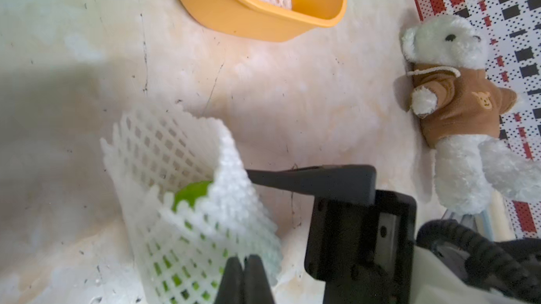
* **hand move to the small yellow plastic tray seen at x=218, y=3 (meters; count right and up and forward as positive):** (-0.017, +0.074, +0.143)
